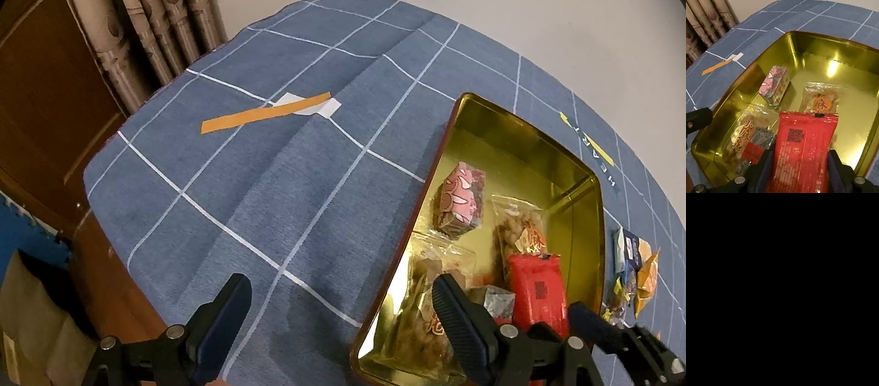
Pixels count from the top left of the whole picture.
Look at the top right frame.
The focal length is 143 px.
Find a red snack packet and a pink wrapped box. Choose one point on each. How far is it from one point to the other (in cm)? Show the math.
Red snack packet: at (802, 159), depth ≈ 10.6 cm
Pink wrapped box: at (776, 84), depth ≈ 17.6 cm
Gap in the image plane ≈ 7.8 cm
Depth gap = 17.6 - 10.6 = 7.0 cm
Straight-line distance = √(gap in the image plane² + depth gap²) = √(7.8² + 7.0²) = 10.5 cm
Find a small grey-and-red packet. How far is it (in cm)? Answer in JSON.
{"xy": [758, 145], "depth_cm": 13.6}
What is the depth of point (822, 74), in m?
0.207
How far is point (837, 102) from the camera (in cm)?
18.1
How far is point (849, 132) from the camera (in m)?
0.160
